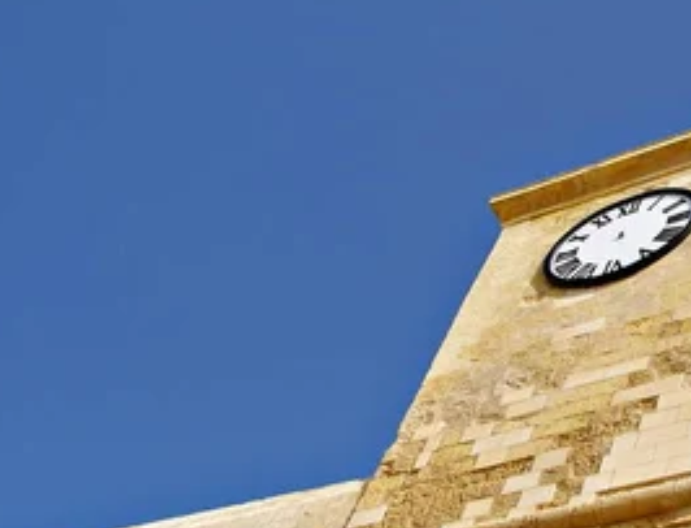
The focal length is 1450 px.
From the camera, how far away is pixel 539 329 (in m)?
8.41

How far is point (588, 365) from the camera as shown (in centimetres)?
770

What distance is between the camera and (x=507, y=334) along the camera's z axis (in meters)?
8.54

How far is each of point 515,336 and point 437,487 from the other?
1484 millimetres

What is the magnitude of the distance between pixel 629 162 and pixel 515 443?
3.37m

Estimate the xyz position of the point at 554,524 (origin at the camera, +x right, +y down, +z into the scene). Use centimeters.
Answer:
(87, 108, 594)

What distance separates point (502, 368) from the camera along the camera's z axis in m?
8.15

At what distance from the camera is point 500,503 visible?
683cm

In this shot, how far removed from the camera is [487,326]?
8766 millimetres

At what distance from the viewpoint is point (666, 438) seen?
661cm

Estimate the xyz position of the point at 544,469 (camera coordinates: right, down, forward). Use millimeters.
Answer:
(956, 986, 6903)

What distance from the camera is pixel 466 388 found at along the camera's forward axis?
8.14 metres

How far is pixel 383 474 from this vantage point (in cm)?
761

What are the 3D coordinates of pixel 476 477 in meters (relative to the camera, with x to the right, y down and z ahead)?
(0.65, 1.06, 7.17)
